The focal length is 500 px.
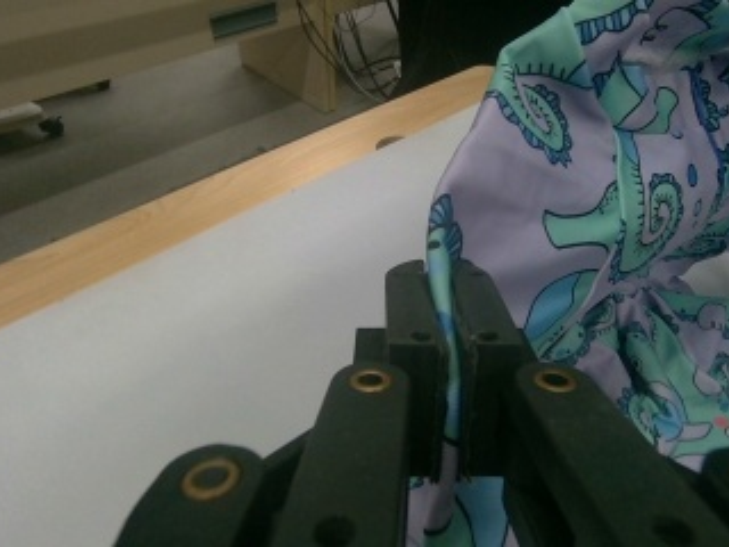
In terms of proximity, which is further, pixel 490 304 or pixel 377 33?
pixel 377 33

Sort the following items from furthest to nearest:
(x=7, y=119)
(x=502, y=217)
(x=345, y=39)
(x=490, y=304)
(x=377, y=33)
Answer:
(x=377, y=33)
(x=345, y=39)
(x=7, y=119)
(x=502, y=217)
(x=490, y=304)

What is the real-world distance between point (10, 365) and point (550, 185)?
34.2 centimetres

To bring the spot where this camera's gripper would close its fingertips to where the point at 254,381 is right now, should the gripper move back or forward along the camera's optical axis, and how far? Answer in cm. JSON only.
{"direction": "forward", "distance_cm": 19.9}

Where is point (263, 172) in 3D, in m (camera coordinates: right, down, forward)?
(-0.102, -0.103, 0.507)

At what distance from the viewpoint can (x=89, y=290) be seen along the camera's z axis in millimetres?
367

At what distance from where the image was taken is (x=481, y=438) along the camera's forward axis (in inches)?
3.17

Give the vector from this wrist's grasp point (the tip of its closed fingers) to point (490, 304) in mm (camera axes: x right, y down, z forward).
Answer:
(10, -2, -22)

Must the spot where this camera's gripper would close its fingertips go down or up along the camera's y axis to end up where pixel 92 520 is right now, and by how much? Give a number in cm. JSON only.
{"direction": "down", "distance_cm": 11.9}

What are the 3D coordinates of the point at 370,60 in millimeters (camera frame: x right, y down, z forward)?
(25, -881, 2042)

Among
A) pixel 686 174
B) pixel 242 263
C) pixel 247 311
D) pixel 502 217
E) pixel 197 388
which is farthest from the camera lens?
pixel 242 263

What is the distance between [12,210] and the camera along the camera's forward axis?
1.412m

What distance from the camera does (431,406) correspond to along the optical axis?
0.082 metres

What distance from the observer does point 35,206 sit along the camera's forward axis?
4.682 ft

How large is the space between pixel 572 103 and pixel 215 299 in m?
0.276

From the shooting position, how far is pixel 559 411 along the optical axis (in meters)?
0.065

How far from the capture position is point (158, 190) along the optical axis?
1474 mm

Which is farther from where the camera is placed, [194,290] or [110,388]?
[194,290]

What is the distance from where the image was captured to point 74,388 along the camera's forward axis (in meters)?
0.311

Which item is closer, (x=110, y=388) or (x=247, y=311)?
(x=110, y=388)

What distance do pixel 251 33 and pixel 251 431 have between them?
4.713 feet

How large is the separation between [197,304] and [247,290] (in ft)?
0.118

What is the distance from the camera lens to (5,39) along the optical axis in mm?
1100

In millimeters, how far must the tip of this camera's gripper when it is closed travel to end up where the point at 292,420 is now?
205

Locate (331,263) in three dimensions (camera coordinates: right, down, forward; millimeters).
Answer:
(-25, -8, 382)

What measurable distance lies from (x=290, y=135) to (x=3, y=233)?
2.837ft

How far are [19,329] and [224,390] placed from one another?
0.510 feet
